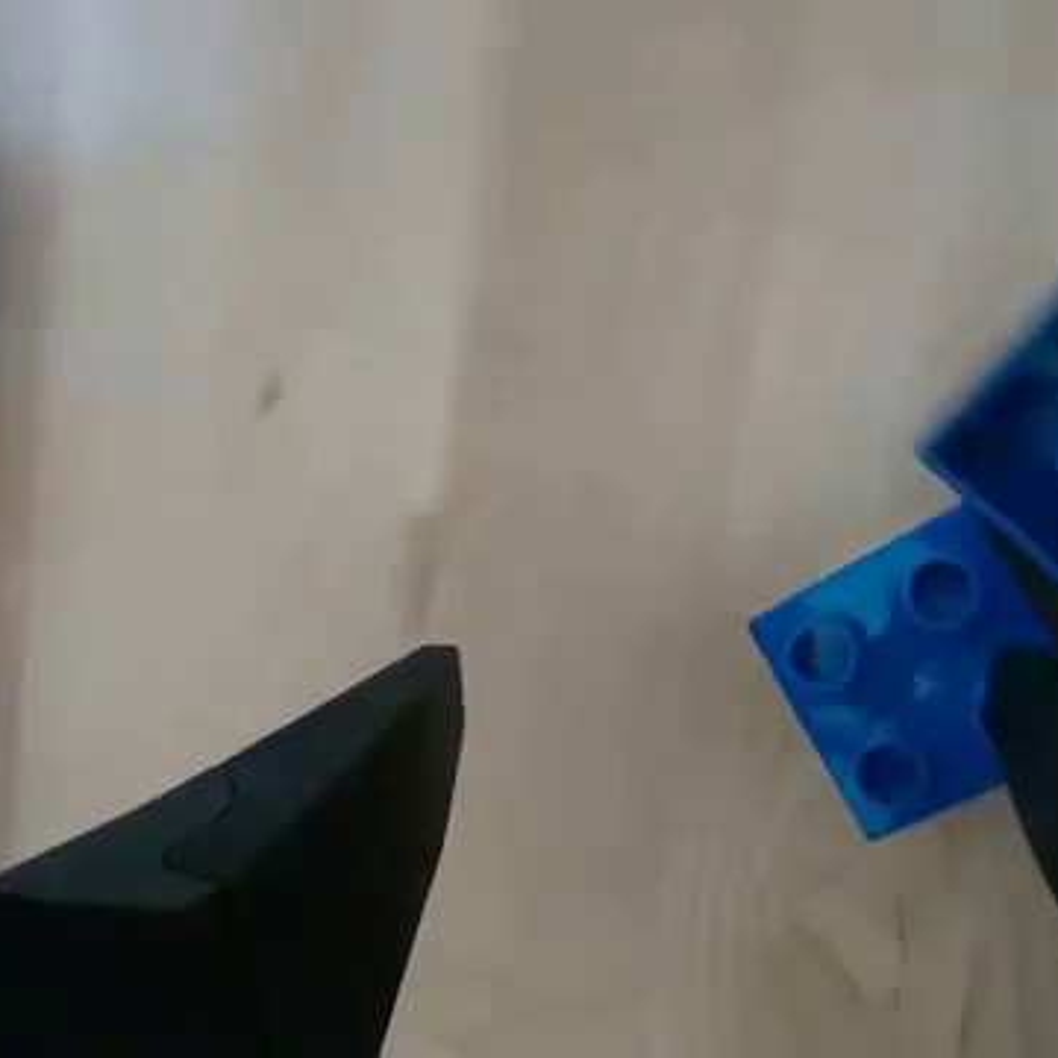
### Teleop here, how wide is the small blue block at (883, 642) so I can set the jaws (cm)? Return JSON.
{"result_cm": 2.9}

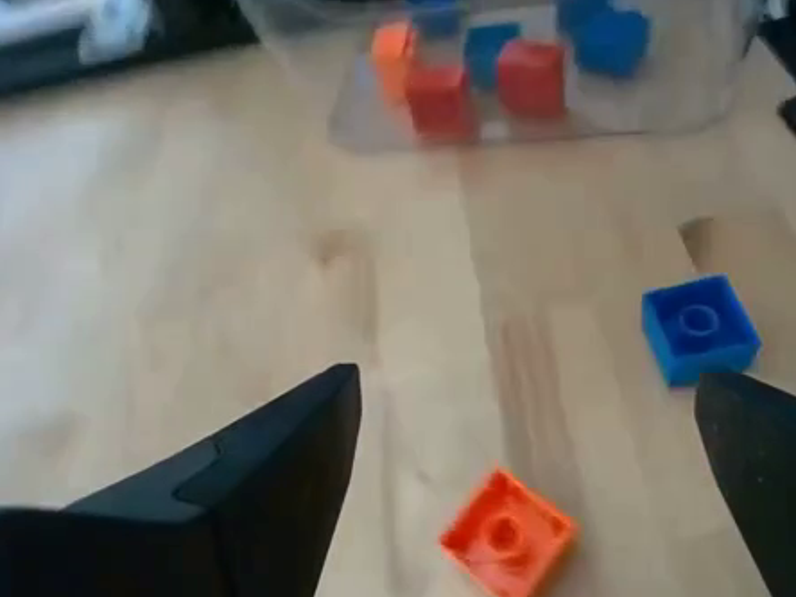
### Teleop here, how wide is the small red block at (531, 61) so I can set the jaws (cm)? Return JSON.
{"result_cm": 3.4}

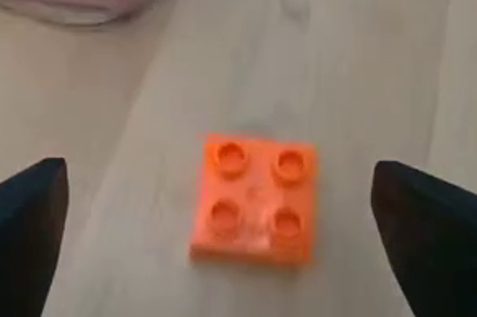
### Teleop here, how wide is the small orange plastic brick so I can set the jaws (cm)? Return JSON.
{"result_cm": 3.0}

